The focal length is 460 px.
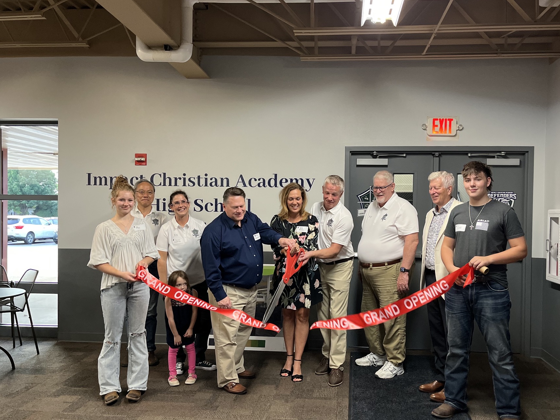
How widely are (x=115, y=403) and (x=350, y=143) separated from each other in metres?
3.32

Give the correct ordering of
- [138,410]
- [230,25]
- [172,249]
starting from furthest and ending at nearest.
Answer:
[230,25]
[172,249]
[138,410]

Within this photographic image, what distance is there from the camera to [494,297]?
3.01 m

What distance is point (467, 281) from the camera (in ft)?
9.67

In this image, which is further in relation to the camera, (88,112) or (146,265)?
(88,112)

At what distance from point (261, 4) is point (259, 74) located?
0.72 metres

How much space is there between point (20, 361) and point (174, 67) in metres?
3.37

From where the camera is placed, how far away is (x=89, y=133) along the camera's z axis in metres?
5.30

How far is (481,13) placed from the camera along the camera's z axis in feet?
15.7

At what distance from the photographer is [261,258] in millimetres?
3862

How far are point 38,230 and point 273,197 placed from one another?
9.51 feet

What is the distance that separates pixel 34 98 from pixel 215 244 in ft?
10.7

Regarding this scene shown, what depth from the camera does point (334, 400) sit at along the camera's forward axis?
3.56 meters

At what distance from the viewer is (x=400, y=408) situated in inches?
134

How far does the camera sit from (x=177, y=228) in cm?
425

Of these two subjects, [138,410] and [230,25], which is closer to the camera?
[138,410]

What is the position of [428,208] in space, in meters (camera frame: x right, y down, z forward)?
(1.61, -0.01, 4.90)

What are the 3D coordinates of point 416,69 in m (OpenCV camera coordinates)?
(1.47, -1.52, 4.90)

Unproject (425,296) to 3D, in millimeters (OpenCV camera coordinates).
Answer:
(1042, 624, 3241)

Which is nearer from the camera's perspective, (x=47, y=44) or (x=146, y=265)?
(x=146, y=265)

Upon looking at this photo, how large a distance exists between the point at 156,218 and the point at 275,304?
1632 millimetres

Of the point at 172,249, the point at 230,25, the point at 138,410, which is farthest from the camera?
the point at 230,25

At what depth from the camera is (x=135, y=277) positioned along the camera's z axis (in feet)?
11.3
